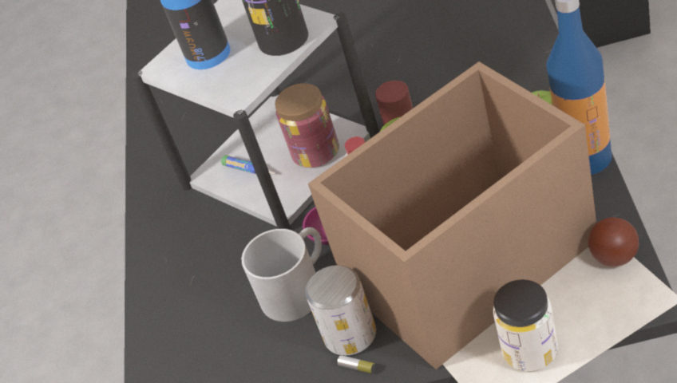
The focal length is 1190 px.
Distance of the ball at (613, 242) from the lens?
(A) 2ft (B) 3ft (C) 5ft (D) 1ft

C

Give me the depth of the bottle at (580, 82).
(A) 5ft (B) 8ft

A

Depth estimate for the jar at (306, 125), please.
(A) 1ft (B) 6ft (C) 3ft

B

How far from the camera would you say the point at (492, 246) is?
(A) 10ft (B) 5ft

B

